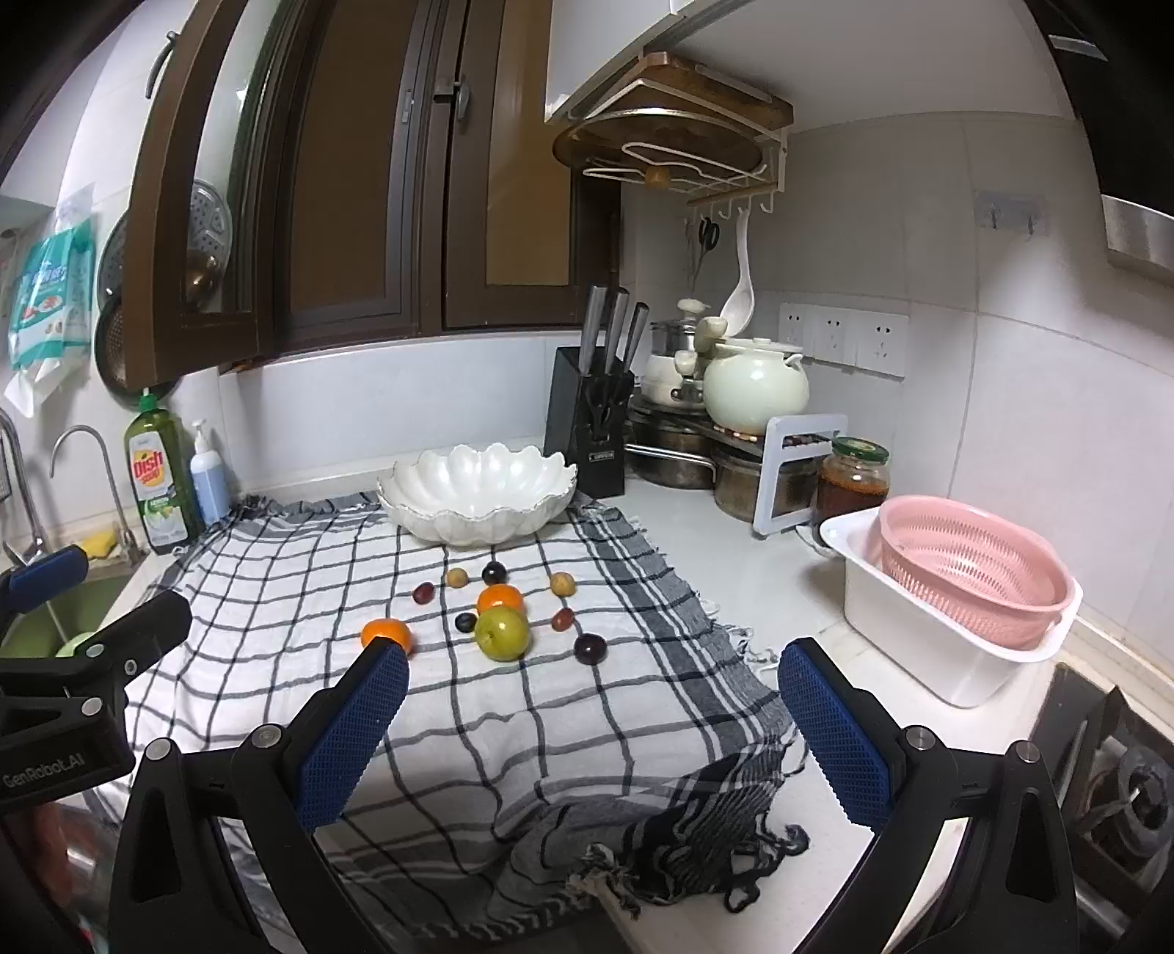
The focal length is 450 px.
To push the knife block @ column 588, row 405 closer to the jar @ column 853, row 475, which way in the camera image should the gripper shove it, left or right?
right
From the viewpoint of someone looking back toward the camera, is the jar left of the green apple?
yes
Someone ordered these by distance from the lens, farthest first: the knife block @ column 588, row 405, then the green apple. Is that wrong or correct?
correct
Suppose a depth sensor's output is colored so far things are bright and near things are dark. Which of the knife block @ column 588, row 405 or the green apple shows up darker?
the green apple
